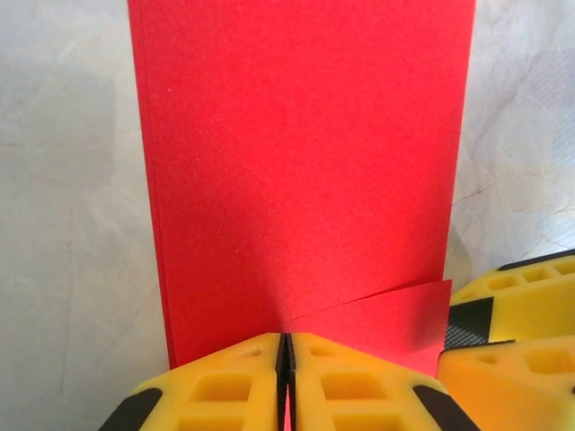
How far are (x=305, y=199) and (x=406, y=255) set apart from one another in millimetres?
49

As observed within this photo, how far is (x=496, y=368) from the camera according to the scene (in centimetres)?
9.3

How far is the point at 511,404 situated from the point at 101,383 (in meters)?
0.097

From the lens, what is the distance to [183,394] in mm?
61

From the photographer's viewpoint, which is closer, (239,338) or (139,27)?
(139,27)

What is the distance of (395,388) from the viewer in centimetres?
6.2

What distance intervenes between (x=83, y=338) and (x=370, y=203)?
80mm

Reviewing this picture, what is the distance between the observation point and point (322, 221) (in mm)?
96

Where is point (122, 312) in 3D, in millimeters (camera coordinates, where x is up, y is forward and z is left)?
(-19, 69, 31)

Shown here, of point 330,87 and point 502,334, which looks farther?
point 502,334

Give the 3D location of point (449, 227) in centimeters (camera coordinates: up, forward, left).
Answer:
(-0.4, 13.2, -6.3)

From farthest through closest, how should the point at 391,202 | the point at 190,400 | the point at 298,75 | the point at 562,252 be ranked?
the point at 562,252 > the point at 391,202 > the point at 298,75 > the point at 190,400

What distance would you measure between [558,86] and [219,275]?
0.182 meters

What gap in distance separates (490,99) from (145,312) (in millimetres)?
138

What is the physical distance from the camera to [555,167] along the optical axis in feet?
0.588

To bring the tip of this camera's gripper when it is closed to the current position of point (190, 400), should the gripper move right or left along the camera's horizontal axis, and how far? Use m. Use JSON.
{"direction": "left", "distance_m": 0.017}

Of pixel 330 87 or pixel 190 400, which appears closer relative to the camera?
pixel 190 400

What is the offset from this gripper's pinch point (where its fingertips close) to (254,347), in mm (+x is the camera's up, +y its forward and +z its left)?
(6, -14, 7)

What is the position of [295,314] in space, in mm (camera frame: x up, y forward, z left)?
(-27, 95, -3)

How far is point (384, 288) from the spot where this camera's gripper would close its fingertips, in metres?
0.042

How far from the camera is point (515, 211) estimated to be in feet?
0.530

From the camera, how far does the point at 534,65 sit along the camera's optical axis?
5.75 inches

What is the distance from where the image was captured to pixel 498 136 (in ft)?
0.459

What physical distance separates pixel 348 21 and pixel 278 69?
0.025 metres

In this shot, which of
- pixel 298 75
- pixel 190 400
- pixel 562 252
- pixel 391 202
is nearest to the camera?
pixel 190 400

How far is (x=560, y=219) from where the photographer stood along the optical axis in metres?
0.198

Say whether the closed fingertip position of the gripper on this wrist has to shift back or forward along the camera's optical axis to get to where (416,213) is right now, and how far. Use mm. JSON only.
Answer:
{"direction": "forward", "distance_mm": 25}
